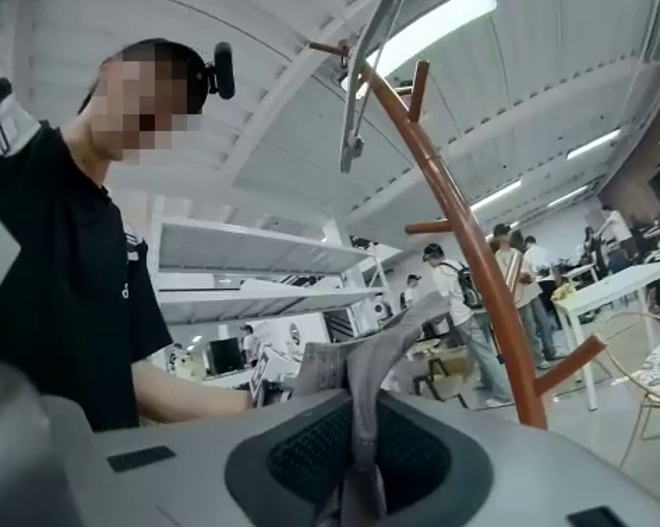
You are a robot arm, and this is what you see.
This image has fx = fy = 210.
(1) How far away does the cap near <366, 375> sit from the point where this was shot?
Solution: Looks like 93 mm.
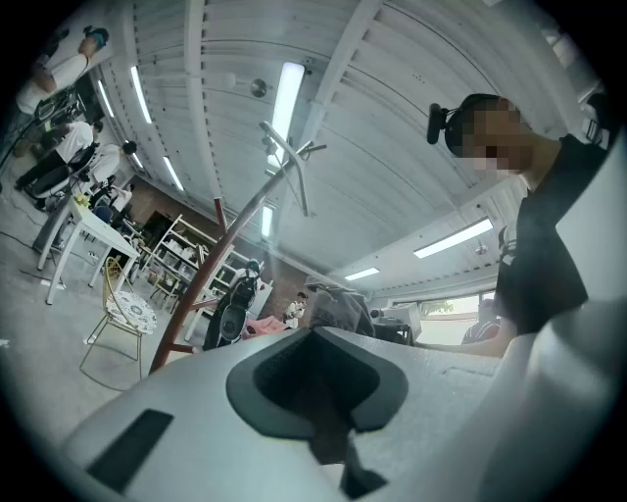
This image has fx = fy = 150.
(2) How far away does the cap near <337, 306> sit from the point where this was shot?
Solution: Looks like 132 mm.
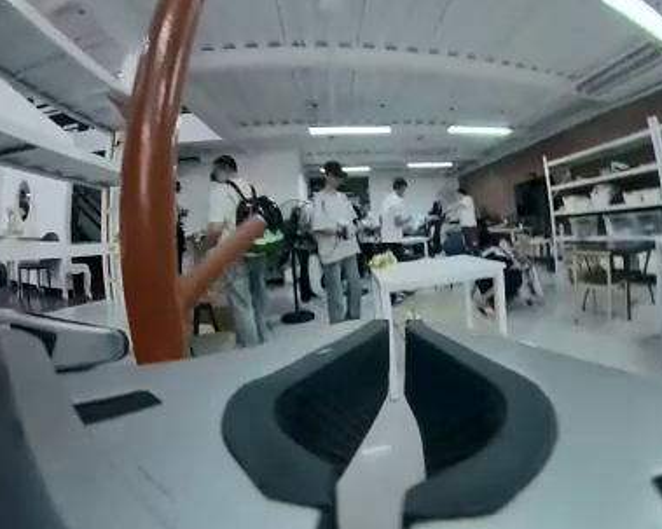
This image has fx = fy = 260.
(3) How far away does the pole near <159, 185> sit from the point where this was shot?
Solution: Looks like 145 mm.
